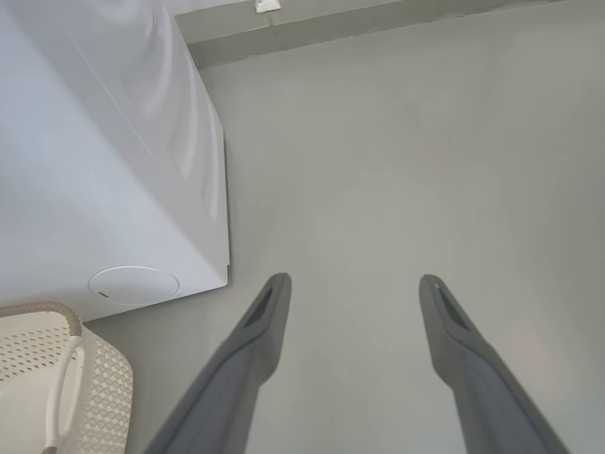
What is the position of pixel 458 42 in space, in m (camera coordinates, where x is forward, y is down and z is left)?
(0.927, -0.532, -0.449)

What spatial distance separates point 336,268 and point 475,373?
474 mm

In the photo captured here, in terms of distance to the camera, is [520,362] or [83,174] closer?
[83,174]

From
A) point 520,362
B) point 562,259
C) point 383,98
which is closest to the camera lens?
point 520,362

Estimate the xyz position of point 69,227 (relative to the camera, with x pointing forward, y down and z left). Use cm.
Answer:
(38.3, 0.2, 25.2)

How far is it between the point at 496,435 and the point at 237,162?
2.463 ft

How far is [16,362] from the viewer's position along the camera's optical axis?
50.5 centimetres

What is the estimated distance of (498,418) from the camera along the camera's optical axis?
0.183 feet

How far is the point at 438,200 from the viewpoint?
588mm

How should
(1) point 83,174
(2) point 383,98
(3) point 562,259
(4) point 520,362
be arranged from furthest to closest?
(2) point 383,98, (3) point 562,259, (4) point 520,362, (1) point 83,174

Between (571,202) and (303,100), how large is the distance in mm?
647

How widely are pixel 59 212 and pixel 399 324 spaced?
432mm

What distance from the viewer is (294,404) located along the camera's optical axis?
1.380 feet

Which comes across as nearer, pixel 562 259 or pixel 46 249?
pixel 46 249

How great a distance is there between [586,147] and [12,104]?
86.6 cm

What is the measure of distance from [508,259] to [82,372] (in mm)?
597

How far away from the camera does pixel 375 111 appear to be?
2.588 feet

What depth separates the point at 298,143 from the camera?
76.3cm

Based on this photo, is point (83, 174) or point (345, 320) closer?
point (83, 174)

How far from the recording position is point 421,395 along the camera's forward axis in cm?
39.3

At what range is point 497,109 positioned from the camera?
71.8cm

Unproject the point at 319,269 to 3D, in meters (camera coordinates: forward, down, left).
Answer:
(0.546, 0.072, -0.028)

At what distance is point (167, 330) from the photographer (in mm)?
529
